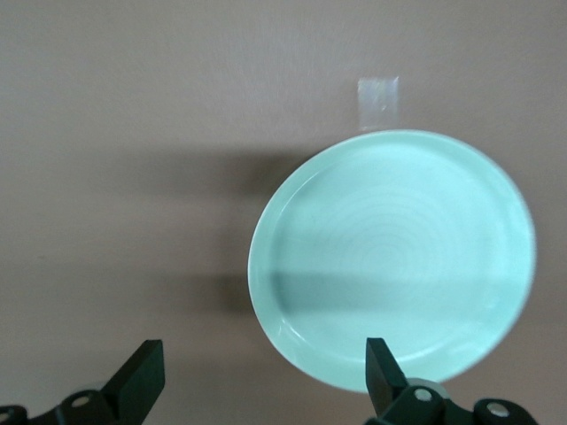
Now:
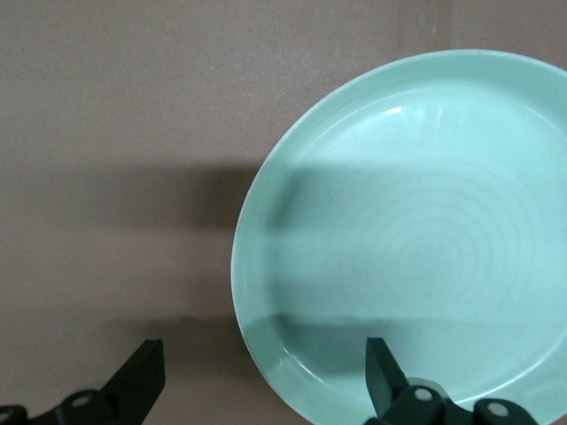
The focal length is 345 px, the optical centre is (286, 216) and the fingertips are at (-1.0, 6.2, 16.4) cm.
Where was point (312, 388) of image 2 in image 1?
[305, 349]
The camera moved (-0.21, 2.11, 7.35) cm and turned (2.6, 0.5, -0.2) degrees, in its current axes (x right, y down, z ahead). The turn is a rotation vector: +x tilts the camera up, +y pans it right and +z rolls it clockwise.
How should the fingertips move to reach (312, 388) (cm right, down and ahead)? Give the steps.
Match in image 1: (305, 349)
Lens distortion: small
With the camera's turn undone = (305, 349) rotated by (-2.6, -0.5, 0.2) degrees = (302, 367)
Disparity in y = 367 - 388 = -21 px
Pixels from centre = 367 - 216 = 151 px
Depth = (focal length × move down - pixels from centre × move ahead) / disparity = (345 × 2.11 - 151 × 7.35) / (-21) = (727.95 - 1109.85) / (-21) = -381.9 / (-21) = 18.2 cm
Right of the camera = (x - centre x) × depth / focal length = (312 - 286) × 18.2 / 345 = 1.4 cm
Down from the camera = (y - centre y) × depth / focal length = (388 - 216) × 18.2 / 345 = 9.1 cm
From the fingertips = (right, down, depth) - fingertips = (1.4, 9.1, 18.2) - (-1.0, 6.2, 16.4) = (2.4, 2.9, 1.8) cm
If I closed now, would that point be between the fingertips? no
